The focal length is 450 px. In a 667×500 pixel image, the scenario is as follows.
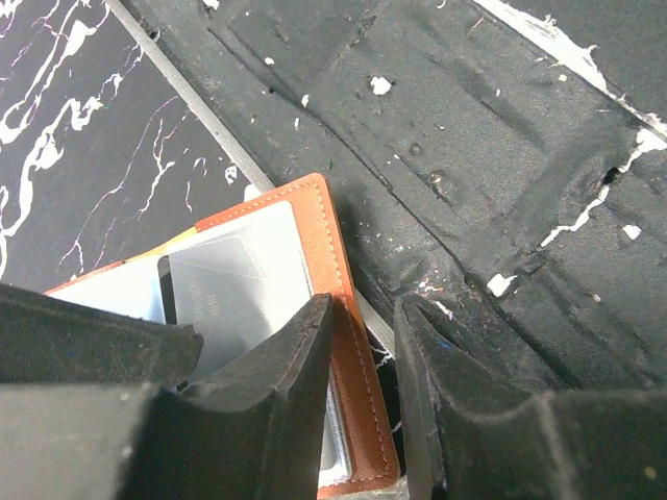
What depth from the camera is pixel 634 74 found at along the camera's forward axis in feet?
0.37

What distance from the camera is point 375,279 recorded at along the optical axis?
0.15 m

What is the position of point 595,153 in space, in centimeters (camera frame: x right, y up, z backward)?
(7.2, 2.6, -11.8)

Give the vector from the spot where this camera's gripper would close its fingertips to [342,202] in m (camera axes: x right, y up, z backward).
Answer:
(-0.005, 0.036, -0.012)

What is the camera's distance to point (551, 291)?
12.2cm

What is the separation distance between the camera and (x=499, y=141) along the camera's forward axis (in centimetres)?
13.2

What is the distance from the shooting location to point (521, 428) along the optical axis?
3.6 cm

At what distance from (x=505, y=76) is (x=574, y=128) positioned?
0.086 feet

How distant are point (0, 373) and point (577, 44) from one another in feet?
0.56

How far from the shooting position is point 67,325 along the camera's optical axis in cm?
11.9

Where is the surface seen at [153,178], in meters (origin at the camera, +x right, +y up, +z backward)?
(-0.078, 0.031, -0.203)

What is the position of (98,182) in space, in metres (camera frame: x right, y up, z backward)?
(-0.112, 0.032, -0.223)

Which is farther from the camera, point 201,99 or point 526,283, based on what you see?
point 201,99

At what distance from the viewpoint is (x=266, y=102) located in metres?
0.18

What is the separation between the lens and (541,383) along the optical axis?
12.4cm

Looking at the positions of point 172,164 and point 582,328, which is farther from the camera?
point 172,164

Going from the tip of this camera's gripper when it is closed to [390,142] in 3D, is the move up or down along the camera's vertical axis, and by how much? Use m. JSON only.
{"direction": "up", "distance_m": 0.055}

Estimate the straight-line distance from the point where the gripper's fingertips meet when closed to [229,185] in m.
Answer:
0.07

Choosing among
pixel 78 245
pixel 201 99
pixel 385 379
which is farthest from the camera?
pixel 78 245

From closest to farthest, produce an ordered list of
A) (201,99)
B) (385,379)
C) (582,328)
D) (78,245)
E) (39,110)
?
(582,328)
(385,379)
(201,99)
(78,245)
(39,110)

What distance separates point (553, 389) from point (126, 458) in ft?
0.40

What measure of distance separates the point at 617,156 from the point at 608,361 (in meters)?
0.06

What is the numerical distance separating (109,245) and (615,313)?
205 millimetres

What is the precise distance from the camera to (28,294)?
11.5 cm

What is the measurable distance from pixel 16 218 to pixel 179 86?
0.13m

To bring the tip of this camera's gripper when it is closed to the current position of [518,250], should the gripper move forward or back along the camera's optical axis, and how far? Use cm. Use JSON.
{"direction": "back", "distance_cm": 2.2}
